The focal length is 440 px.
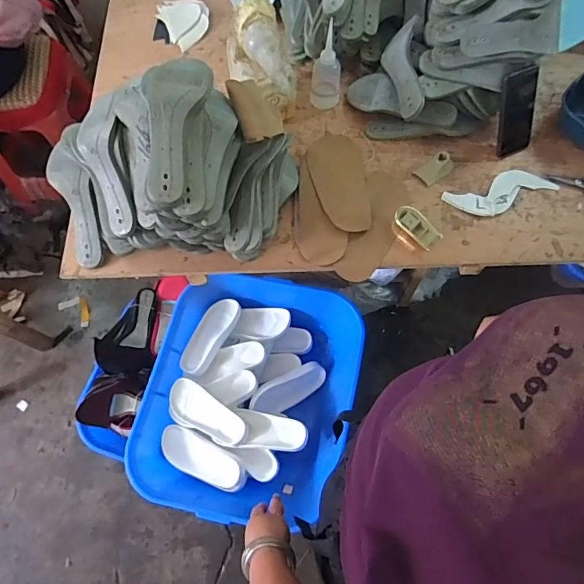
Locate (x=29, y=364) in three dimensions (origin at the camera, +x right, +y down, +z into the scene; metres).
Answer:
(-0.877, 0.242, 1.485)

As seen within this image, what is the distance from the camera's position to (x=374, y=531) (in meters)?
0.253

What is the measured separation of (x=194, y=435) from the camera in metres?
1.139

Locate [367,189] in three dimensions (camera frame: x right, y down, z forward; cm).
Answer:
(15.5, -21.0, 90.8)

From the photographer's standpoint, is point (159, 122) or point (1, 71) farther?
point (1, 71)

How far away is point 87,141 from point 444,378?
0.670 meters

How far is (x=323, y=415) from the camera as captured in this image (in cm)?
119.1

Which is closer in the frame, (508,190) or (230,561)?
(508,190)

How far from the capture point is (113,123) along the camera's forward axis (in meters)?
0.692

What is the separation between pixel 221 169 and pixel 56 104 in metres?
0.938

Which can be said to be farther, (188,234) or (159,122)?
(188,234)

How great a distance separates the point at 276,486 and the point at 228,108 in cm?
93.2

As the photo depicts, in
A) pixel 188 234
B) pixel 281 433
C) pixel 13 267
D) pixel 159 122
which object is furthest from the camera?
pixel 13 267

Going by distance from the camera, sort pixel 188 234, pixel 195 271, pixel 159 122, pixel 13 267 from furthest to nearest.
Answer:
1. pixel 13 267
2. pixel 195 271
3. pixel 188 234
4. pixel 159 122

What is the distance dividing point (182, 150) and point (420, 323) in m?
1.104

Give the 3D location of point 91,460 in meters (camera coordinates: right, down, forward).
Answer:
(-0.623, 0.524, 1.379)

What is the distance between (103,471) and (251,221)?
1.019 metres

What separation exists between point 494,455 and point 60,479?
4.792 feet

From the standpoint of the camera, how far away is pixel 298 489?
1140 mm

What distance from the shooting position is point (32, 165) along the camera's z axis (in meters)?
1.738

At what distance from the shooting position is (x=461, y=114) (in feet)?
3.069

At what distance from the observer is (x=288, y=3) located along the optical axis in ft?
3.317

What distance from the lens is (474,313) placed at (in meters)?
1.515
